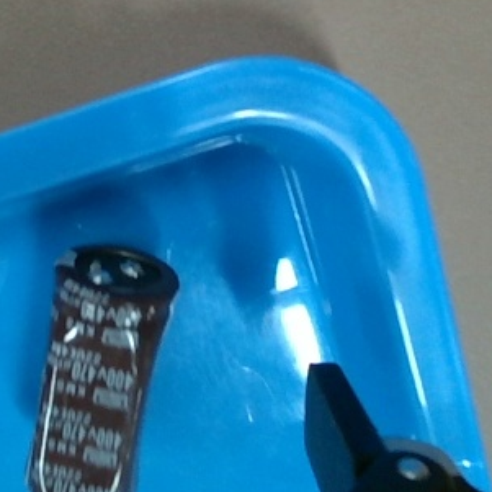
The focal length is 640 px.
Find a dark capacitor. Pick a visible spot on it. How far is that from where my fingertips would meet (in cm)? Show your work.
Where the fingertips would meet: at (119, 398), depth ~ 16.4 cm
Dark capacitor: at (95, 389), depth ~ 14.4 cm
Forward = object depth - fingertip depth = 14.4 - 16.4 = -2.0 cm
Right of the fingertips ~ -0.4 cm
Down from the fingertips ~ -1.0 cm
Distance = sqrt(forward**2 + right**2 + down**2) = sqrt((-2.0)**2 + (-0.4)**2 + (-1.0)**2) = 2.3 cm
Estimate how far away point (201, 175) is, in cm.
16.0
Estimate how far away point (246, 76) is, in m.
0.124
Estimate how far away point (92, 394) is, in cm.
14.4
